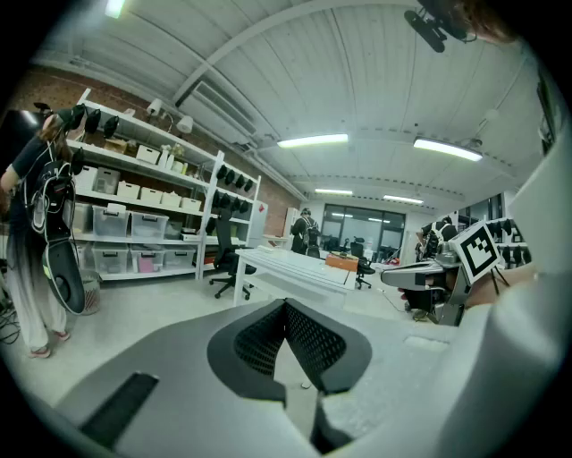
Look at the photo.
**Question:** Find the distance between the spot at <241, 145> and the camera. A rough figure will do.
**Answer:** 265 centimeters.

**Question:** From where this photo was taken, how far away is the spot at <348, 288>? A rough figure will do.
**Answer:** 56 centimeters.

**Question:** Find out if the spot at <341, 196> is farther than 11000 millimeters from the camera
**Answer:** No.

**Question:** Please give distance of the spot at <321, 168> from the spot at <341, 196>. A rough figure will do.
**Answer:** 224 centimeters.

